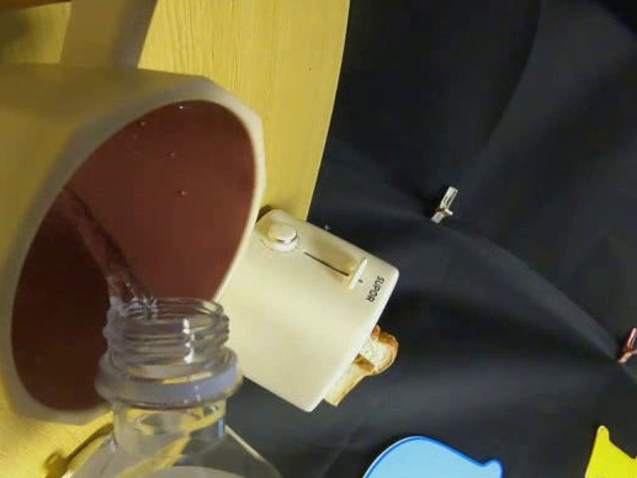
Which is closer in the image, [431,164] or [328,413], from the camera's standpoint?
[328,413]

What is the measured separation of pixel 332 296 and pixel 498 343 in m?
0.689

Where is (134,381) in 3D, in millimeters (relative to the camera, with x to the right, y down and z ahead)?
(-37, 33, 72)

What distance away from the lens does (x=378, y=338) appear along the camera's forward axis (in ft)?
1.395

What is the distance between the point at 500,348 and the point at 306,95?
75.6 cm

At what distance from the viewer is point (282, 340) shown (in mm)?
376

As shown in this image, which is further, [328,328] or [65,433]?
[328,328]

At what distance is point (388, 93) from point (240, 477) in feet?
3.327

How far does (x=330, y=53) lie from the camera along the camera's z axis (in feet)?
1.447

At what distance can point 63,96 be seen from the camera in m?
0.051

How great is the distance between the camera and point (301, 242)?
394mm

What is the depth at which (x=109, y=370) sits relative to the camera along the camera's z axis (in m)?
0.073

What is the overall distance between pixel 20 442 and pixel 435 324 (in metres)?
0.815

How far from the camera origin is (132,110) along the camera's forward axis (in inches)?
2.01

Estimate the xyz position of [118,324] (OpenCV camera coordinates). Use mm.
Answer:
(-41, 20, 75)

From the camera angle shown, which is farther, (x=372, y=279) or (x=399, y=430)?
(x=399, y=430)

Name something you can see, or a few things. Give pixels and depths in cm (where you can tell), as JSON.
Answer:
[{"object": "cream cup", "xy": [57, 230]}, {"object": "small cream toaster", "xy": [309, 317], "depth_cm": 34.9}]

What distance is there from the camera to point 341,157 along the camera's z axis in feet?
3.666
